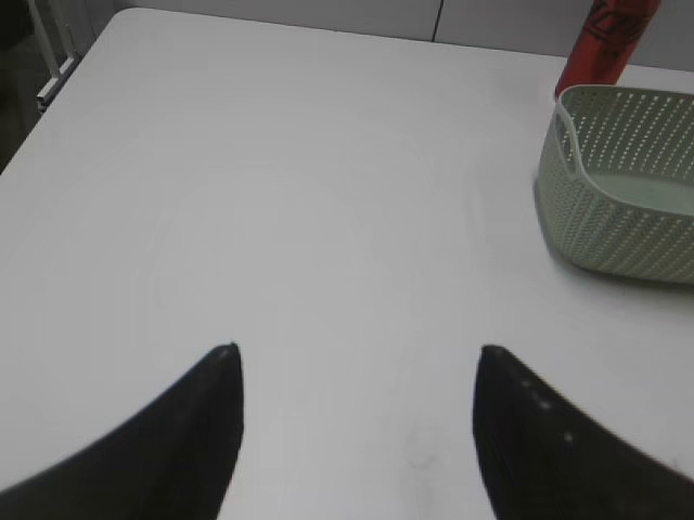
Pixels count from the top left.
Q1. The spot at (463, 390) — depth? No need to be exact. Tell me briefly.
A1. Maybe 34cm.

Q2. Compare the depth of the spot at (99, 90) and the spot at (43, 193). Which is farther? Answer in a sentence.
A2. It would be the spot at (99, 90).

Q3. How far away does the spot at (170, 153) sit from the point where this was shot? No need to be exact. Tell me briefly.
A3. Maybe 49cm.

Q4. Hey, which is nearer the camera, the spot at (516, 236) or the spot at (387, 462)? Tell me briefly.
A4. The spot at (387, 462), by the look of it.

